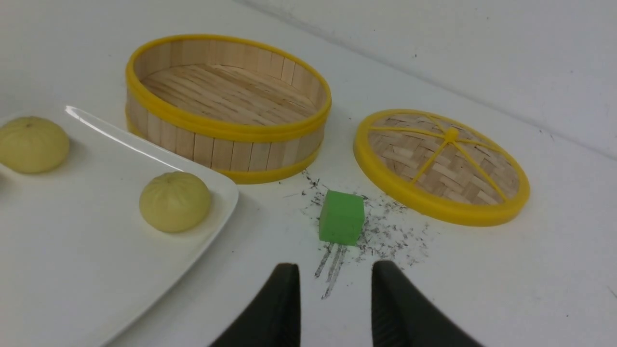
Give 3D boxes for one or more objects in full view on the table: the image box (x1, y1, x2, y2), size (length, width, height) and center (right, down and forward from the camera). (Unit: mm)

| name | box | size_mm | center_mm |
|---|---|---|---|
| green block | [319, 190, 364, 246] | [38, 29, 35] | [29, 44, 402] |

